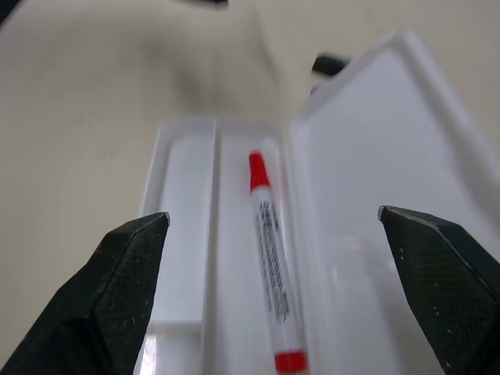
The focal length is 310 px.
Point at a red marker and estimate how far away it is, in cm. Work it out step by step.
Pixel: (269, 257)
Opposite edges: (260, 264), (284, 260)
Size in pixels = √((284 - 260)² + (264 - 260)²) = 24 px
Physical size ≈ 1.4 cm
Distance = focal length × physical size / size in pixels = 310 × 1.4 / 24 = 18.1 cm
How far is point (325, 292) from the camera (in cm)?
15.7
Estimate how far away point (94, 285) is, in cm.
6.1
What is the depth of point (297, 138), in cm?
22.3
